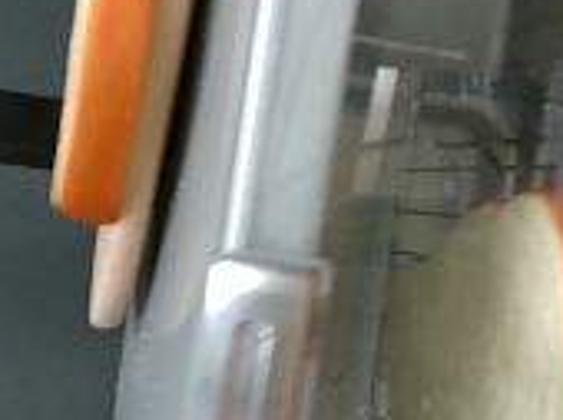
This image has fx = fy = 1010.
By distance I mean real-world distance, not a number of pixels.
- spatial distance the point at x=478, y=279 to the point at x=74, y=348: 34.4 centimeters
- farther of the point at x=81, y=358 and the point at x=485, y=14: The point at x=81, y=358
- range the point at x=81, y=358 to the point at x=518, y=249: 36.3 centimeters
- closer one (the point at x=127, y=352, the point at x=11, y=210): The point at x=127, y=352
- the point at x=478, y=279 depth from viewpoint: 29.9 centimeters
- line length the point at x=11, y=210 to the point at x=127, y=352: 19.0 centimeters
